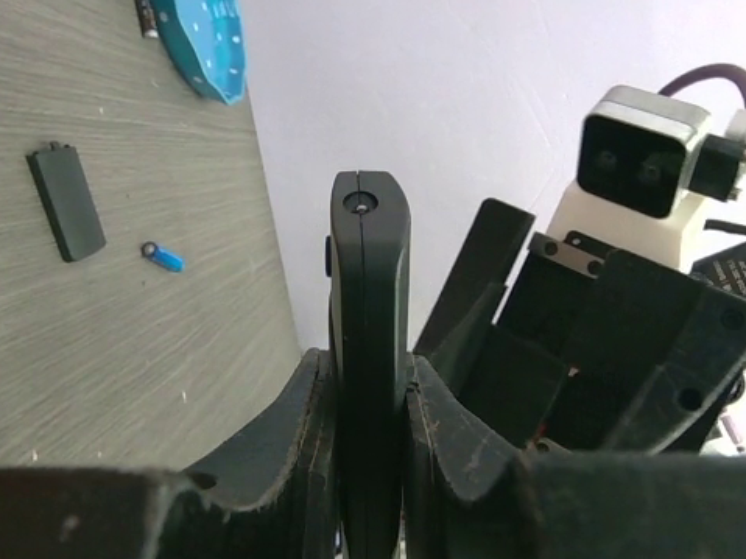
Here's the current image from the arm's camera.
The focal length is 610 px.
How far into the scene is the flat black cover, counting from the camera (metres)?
about 0.310 meters
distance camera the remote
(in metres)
about 0.096 meters
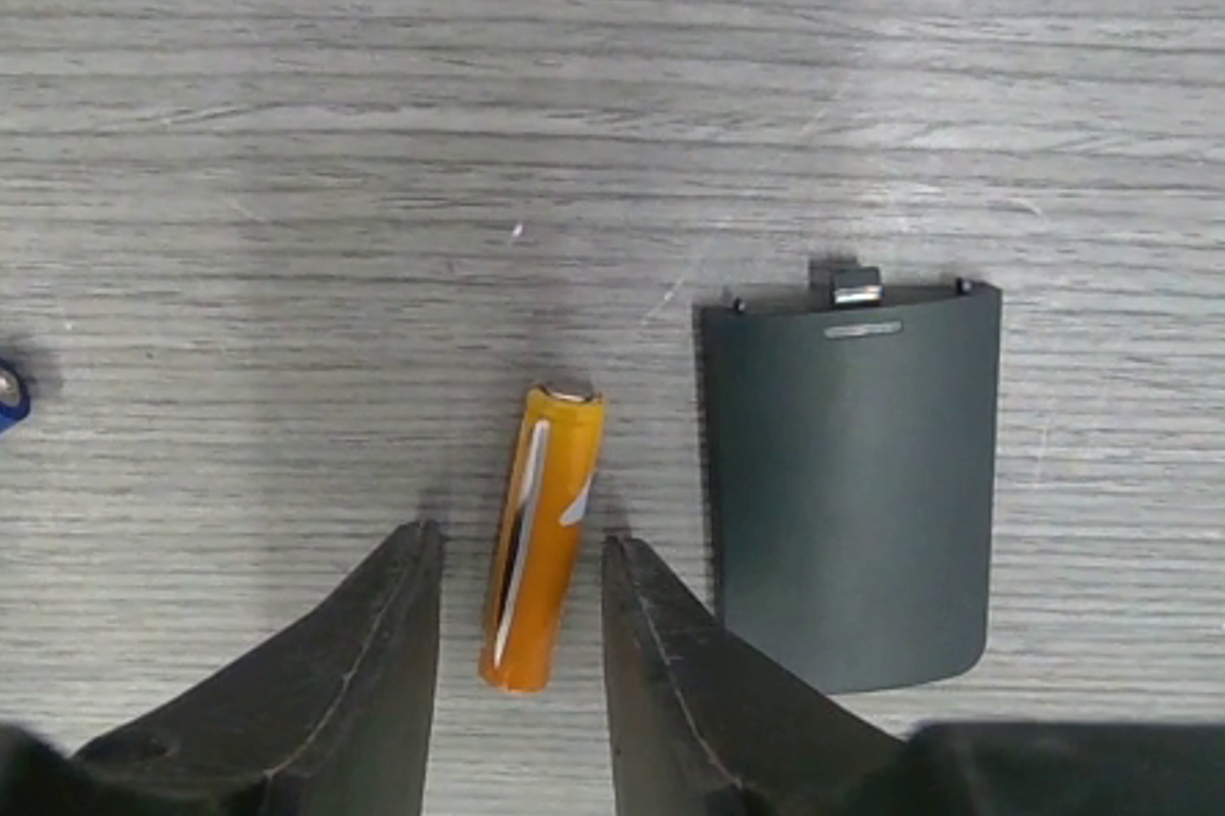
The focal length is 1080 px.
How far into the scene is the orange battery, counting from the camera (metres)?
about 0.142 meters
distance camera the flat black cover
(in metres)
about 0.143 meters
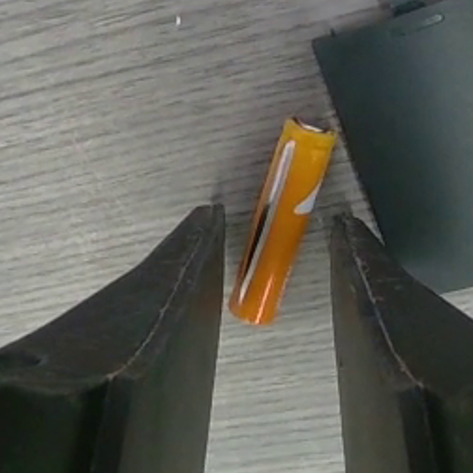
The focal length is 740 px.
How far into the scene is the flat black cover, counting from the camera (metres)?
about 0.138 meters
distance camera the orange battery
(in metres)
about 0.143 meters
